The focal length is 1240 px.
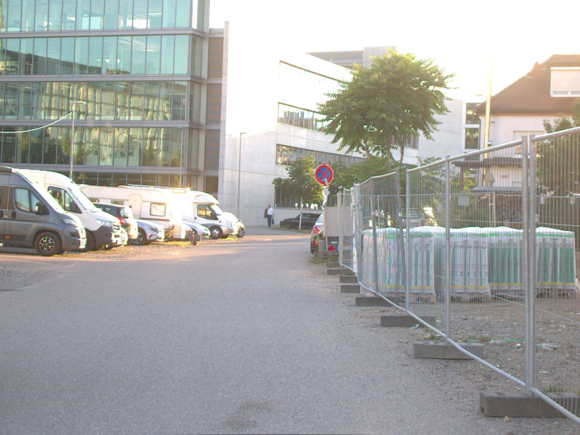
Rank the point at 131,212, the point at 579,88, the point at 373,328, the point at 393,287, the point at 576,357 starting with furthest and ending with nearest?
the point at 579,88 > the point at 131,212 > the point at 393,287 > the point at 373,328 > the point at 576,357

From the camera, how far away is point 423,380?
10856 mm

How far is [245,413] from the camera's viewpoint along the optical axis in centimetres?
900

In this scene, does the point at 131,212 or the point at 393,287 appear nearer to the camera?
the point at 393,287

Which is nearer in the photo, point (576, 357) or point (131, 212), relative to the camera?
point (576, 357)

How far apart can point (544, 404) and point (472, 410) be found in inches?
26.9

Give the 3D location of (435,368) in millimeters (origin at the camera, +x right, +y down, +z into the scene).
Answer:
(1381, 1415, 11787)

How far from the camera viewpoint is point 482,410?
932 cm

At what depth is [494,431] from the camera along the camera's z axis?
27.8 feet

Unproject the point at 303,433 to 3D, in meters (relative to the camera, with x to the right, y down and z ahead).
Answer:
(0.09, 1.44, 8.34)

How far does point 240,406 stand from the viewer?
9.28 metres

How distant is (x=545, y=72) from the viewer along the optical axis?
5646cm

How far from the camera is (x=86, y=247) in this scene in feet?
121

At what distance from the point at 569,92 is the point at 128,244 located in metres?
23.0

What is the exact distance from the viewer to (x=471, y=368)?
11.8 meters

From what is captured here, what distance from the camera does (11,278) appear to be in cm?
2409

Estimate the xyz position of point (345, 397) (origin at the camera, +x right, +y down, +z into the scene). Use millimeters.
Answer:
(436, 1405, 9764)

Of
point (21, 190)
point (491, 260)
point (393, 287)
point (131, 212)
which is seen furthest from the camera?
point (131, 212)

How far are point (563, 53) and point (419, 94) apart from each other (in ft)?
105

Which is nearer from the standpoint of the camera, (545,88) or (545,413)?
(545,413)

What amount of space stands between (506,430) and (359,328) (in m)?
7.25

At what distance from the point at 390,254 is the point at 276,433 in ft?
34.6

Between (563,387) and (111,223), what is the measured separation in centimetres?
3108
